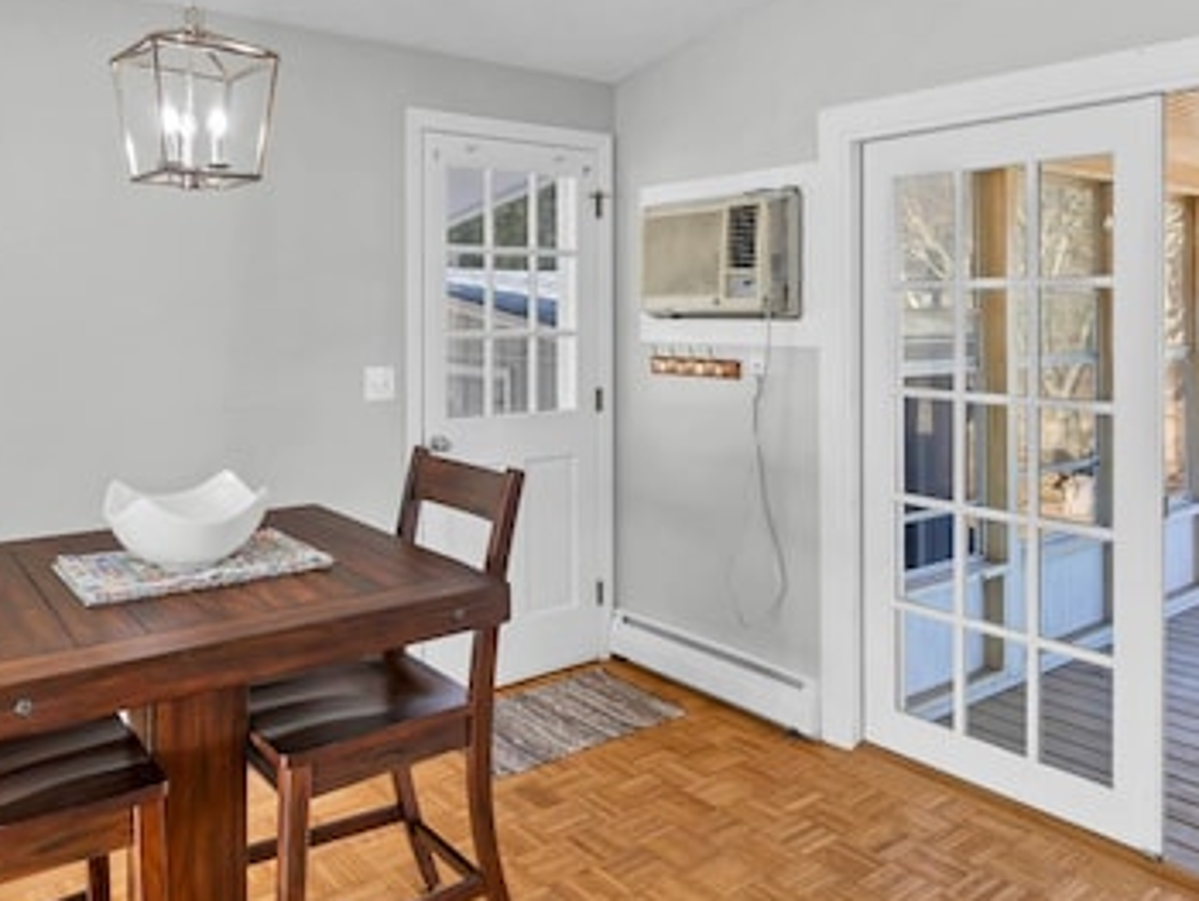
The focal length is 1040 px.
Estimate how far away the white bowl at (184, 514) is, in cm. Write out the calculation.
Opposite edges: (105, 524), (267, 507)
Physical size ≈ 30.4 cm
Size in the image = sqrt((267 - 105)^2 + (524 - 507)^2) = 163 px
Depth = focal length * physical size / size in the image = 1040 * 30.4 / 163 = 194.0 cm
